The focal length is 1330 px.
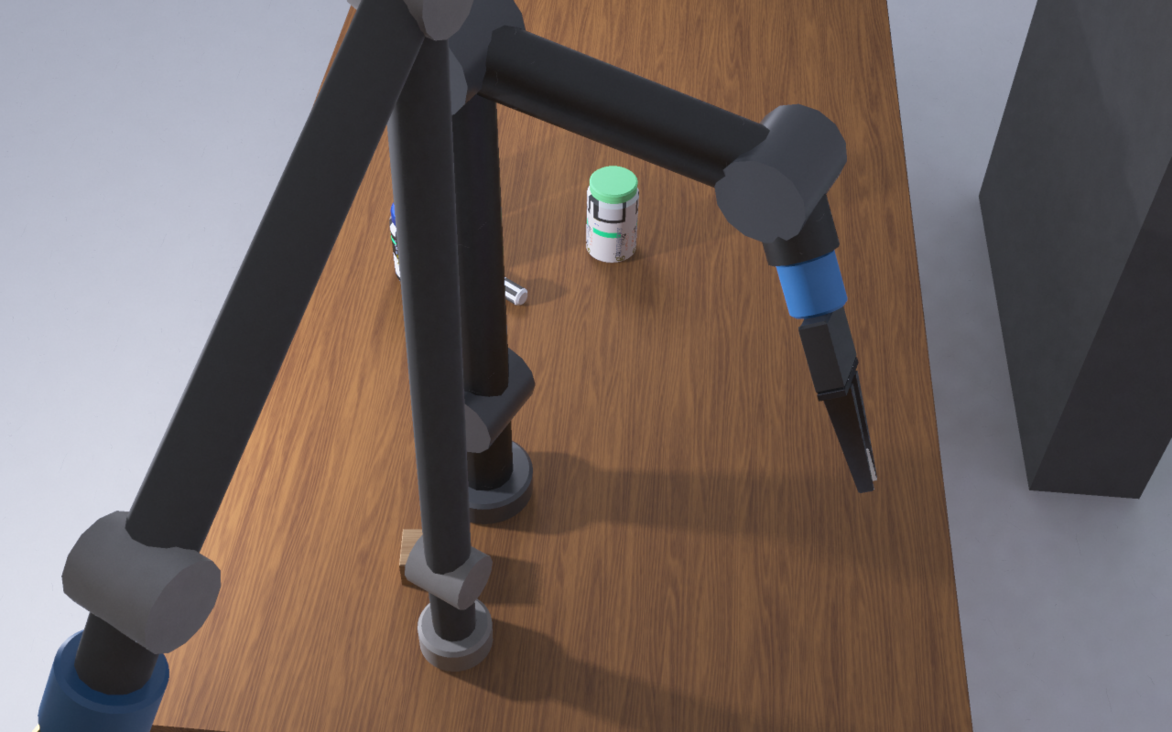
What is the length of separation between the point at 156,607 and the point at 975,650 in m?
1.766

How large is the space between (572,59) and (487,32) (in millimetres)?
70

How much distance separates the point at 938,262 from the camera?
2.834 meters

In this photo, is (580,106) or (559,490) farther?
(559,490)

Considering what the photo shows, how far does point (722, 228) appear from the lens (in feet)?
5.886

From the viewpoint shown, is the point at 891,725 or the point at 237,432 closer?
the point at 237,432

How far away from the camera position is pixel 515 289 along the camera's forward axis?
1.674 meters

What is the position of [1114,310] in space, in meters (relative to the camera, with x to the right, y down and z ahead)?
(0.824, -0.086, 2.078)

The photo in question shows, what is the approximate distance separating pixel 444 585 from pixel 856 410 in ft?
1.347

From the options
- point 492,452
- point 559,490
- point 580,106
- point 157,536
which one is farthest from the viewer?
point 559,490

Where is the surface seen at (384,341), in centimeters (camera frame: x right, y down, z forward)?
(-24.9, -3.0, 164.2)

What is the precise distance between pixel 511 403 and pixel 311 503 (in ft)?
0.917

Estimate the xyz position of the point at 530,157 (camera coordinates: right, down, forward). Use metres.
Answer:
(-0.078, -0.295, 1.890)

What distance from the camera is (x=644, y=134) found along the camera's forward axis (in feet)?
3.467

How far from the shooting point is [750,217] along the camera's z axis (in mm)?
1084

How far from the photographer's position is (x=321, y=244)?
30.30 inches

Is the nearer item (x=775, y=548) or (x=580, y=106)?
(x=580, y=106)

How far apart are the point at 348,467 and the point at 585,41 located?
89.1cm

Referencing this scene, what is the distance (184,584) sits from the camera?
2.332 feet

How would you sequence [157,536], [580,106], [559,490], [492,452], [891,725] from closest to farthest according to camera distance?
[157,536] < [580,106] < [891,725] < [492,452] < [559,490]

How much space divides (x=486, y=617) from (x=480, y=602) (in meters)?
0.020

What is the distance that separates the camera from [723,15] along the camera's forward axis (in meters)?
2.144

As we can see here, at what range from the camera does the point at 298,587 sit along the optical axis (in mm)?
1399
